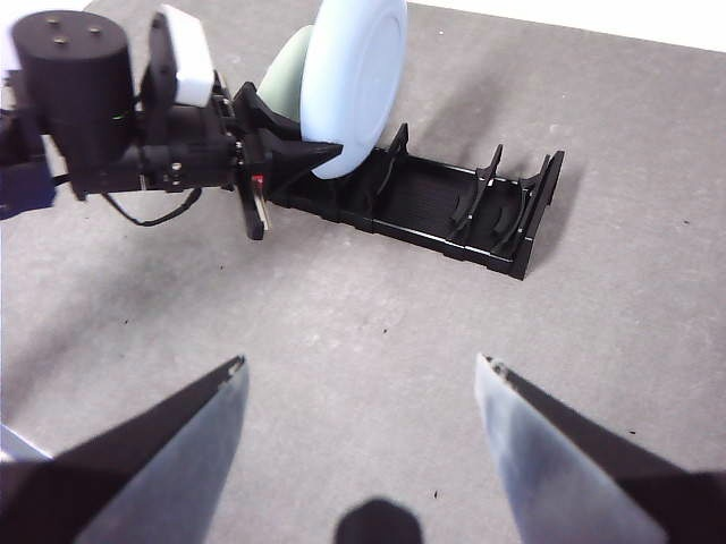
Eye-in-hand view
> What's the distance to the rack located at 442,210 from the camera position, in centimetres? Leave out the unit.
60
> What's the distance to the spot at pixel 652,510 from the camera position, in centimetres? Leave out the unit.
7
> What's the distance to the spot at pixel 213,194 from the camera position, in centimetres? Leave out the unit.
67
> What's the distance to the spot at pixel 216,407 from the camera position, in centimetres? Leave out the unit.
10
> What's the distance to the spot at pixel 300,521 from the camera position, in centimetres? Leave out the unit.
46
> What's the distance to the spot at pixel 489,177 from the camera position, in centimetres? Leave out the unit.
55
